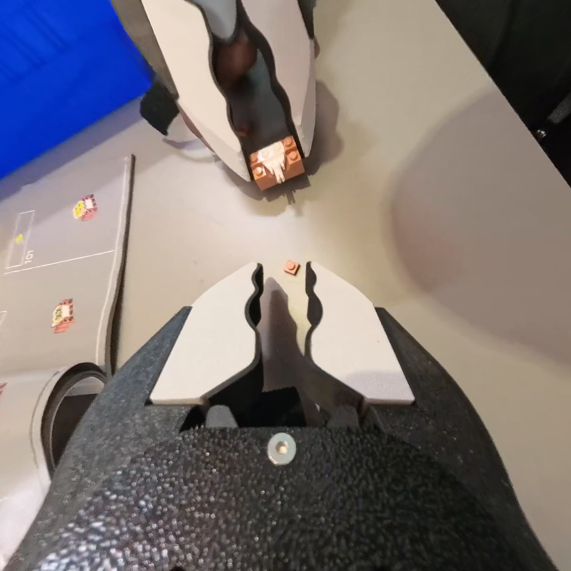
> Report the depth value at the point at (506, 321). Give it in centimetres. Answer in a sentence.
Seen from the camera, the point at (506, 321) lies at a depth of 12.3 centimetres.
> The point at (275, 394) or the point at (45, 302), which one's closer? Answer in a sentence.
When the point at (45, 302) and the point at (275, 394) are compared by distance to the camera, the closer is the point at (275, 394).
> How far away from the viewer does the point at (328, 352) sit? Give it in centimetres. Answer in a sentence.
In this image, the depth of the point at (328, 352) is roughly 7.5 centimetres.
> Give the depth of the point at (551, 196) relative to the camera. Give it in centimetres. Answer in a sentence.
The depth of the point at (551, 196) is 13.3 centimetres.
